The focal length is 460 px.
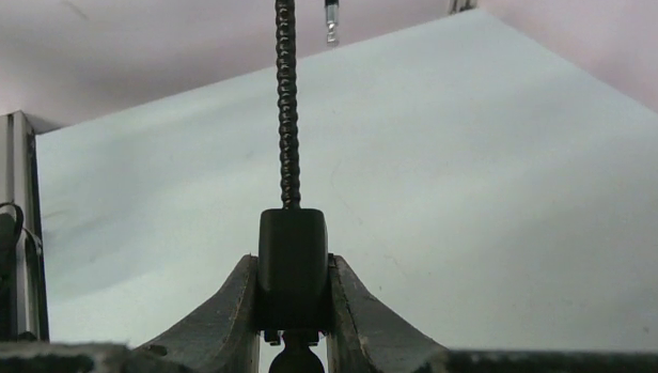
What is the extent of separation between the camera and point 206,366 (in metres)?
0.061

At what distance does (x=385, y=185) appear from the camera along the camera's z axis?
50.1cm

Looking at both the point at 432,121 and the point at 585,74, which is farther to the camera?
the point at 585,74

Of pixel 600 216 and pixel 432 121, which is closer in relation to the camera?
pixel 600 216

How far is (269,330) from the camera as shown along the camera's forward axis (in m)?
0.112

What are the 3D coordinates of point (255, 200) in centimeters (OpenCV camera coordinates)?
(-7.9, 1.5, 48.7)

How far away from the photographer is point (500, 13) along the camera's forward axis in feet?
2.509

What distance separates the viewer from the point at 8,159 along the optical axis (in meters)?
0.535

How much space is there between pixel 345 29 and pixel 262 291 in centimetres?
71.9

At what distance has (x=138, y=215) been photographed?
0.474 meters

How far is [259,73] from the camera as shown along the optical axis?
0.664m

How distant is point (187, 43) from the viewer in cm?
66.5

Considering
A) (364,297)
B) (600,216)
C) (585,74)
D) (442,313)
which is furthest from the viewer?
(585,74)

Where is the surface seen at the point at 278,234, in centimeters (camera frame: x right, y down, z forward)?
(-1.3, 1.3, 11.8)

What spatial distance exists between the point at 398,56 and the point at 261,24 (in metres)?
0.212

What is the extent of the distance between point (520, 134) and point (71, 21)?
0.575 meters

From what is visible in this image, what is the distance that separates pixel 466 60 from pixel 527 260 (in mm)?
348

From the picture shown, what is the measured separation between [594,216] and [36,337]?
532 millimetres

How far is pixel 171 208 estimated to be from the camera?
480 mm

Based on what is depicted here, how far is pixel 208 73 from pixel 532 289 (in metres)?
0.542

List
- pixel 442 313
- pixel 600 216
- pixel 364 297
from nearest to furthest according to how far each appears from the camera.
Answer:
1. pixel 364 297
2. pixel 442 313
3. pixel 600 216

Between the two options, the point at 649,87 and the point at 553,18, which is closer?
the point at 649,87

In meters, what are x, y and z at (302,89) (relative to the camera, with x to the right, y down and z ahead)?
(-0.037, -0.132, 0.633)
